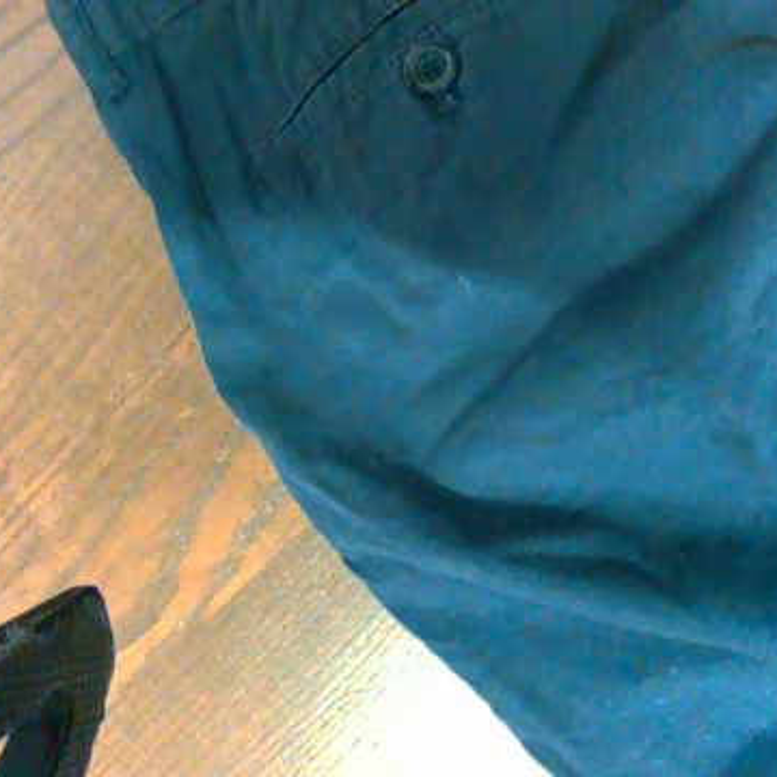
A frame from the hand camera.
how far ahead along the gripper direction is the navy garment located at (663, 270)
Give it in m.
The forward distance from the fingertips along the tool axis to the navy garment is 0.106 m.
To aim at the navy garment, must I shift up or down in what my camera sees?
Per the wrist feed, pointing the jaws at the navy garment needs a move up.
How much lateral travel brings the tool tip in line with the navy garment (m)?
Lining my fingers up with the navy garment takes a sideways move of 0.055 m to the right.
